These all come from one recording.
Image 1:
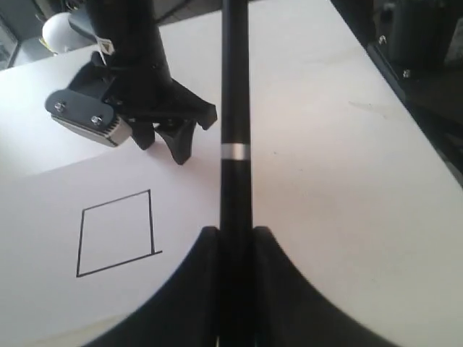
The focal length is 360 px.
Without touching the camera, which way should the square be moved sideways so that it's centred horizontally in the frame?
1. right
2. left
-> 1
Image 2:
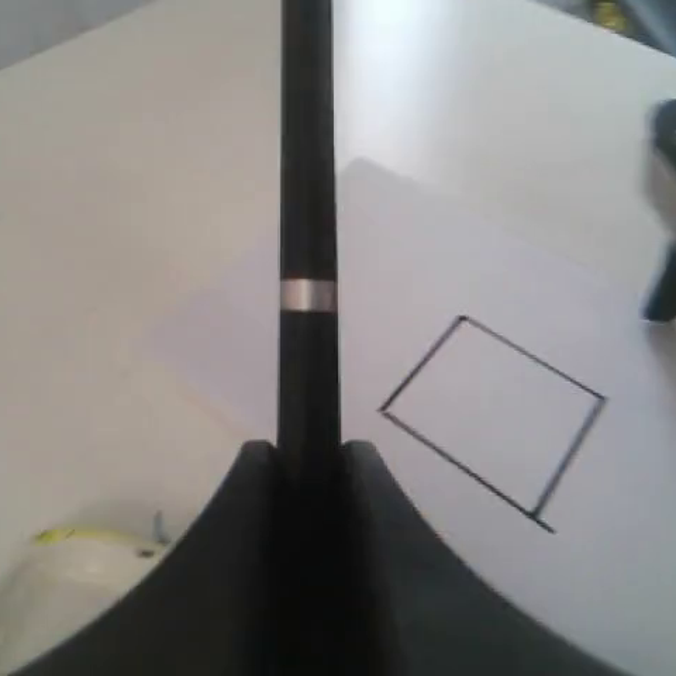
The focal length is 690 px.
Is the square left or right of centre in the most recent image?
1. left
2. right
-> 2
